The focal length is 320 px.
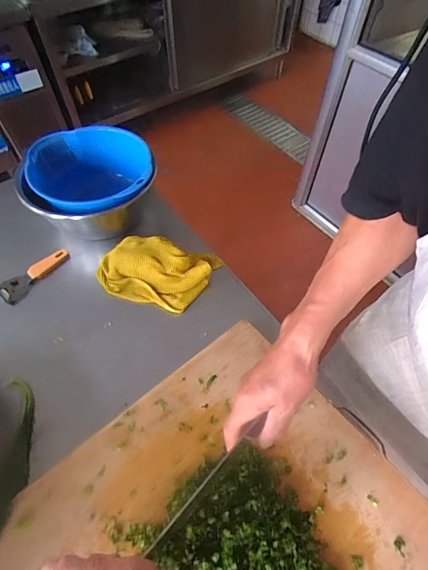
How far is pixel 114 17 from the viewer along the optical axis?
213.9cm

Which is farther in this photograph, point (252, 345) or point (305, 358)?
point (252, 345)

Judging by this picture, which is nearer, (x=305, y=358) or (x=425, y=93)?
(x=425, y=93)

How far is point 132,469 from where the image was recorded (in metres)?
0.453

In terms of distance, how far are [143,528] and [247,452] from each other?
0.162m

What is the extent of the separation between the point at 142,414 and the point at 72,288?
307 mm

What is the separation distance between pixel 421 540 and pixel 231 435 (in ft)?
0.922

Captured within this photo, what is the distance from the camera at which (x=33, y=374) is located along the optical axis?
22.22 inches

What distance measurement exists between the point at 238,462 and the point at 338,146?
1497mm

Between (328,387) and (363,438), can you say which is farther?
(328,387)

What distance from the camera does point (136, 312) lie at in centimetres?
61.8

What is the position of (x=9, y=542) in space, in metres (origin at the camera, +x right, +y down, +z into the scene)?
(-0.258, 0.325, 0.409)

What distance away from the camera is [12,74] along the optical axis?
68.93 inches

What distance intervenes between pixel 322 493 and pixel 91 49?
2.661 m

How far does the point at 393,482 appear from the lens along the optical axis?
1.461 ft

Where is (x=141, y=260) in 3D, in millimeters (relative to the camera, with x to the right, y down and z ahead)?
(-138, -47, 621)

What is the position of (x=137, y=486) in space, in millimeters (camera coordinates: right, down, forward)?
(-104, 275, 442)

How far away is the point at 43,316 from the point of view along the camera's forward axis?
23.56 inches

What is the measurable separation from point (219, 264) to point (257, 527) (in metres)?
0.444

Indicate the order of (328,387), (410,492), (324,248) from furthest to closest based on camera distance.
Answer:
(324,248), (328,387), (410,492)

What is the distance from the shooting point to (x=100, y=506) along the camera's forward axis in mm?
429

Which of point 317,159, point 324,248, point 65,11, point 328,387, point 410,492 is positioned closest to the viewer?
point 410,492

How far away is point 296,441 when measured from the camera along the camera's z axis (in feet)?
1.562
